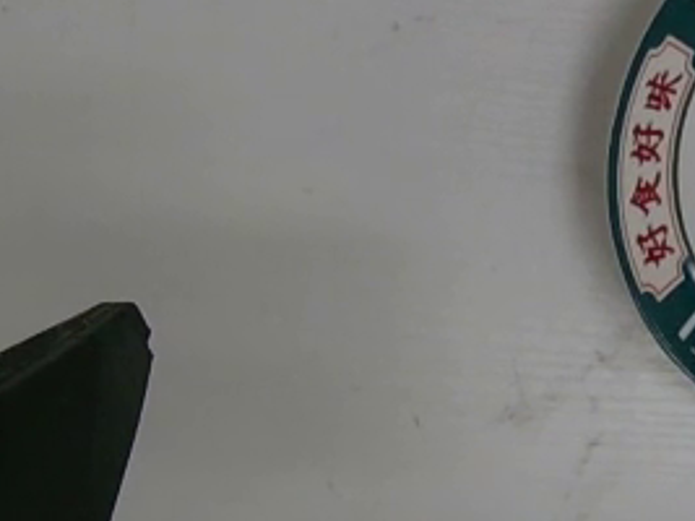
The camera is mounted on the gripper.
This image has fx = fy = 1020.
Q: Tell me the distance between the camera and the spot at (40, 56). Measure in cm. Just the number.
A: 30.1
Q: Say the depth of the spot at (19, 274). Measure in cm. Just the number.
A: 32.0
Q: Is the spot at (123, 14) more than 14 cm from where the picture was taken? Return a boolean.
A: true
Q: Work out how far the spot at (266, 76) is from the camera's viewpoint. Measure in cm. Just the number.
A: 29.9
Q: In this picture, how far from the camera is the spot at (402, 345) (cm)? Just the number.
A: 32.1
